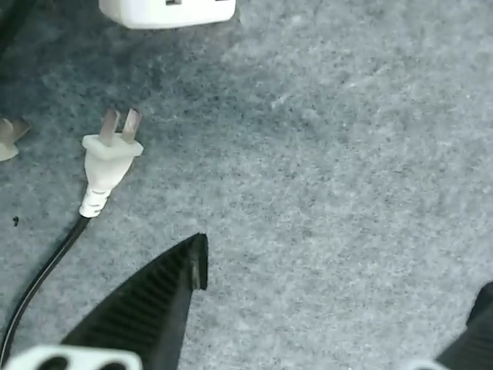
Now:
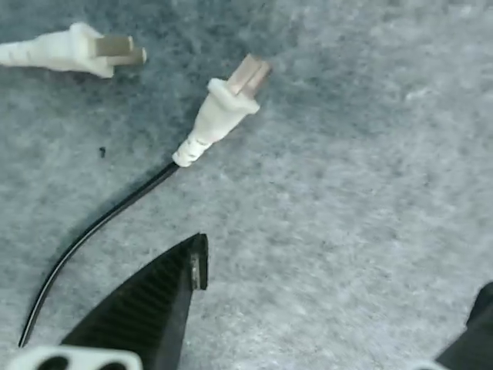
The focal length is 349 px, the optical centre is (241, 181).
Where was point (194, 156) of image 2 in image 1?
[98, 206]
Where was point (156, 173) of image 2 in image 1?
[71, 229]
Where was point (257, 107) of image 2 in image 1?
[141, 149]
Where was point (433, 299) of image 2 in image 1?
[367, 285]
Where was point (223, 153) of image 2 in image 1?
[127, 195]
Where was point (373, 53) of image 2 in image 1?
[231, 76]
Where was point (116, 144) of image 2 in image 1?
[30, 211]
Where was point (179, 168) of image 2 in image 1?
[90, 219]
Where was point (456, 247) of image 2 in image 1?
[370, 230]
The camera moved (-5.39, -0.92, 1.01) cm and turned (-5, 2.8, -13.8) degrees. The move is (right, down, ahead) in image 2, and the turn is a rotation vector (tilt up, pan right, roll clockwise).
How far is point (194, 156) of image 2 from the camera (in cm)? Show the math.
In image 1: (98, 206)
Lens distortion: small
Corrected for the turn = (98, 206) rotated by (5, -2.8, 13.8) degrees = (79, 138)
Disparity in x = 79 - 194 = -115 px
Pixels from centre = 79 - 241 = -162 px
Depth = (focal length * move right - pixels from centre * move ahead) / disparity = (349 * (-5.39) - (-162) * 1.01) / (-115) = (-1881.11 - (-163.62)) / (-115) = -1717.49 / (-115) = 14.9 cm
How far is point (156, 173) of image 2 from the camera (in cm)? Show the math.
In image 1: (71, 229)
Lens distortion: small
Corrected for the turn = (71, 229) rotated by (5, -2.8, 13.8) degrees = (47, 155)
Disparity in x = 47 - 156 = -109 px
Pixels from centre = 47 - 241 = -194 px
Depth = (focal length * move right - pixels from centre * move ahead) / disparity = (349 * (-5.39) - (-194) * 1.01) / (-109) = (-1881.11 - (-195.94)) / (-109) = -1685.17 / (-109) = 15.5 cm
